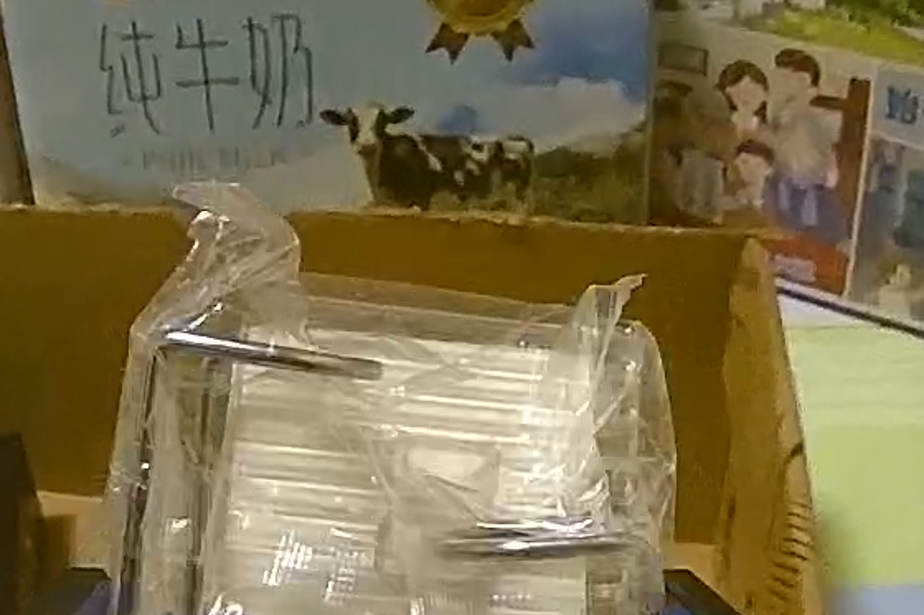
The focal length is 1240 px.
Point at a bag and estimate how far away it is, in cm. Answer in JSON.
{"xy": [395, 528], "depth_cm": 13.5}
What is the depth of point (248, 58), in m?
0.50
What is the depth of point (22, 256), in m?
0.41
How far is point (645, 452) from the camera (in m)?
0.14
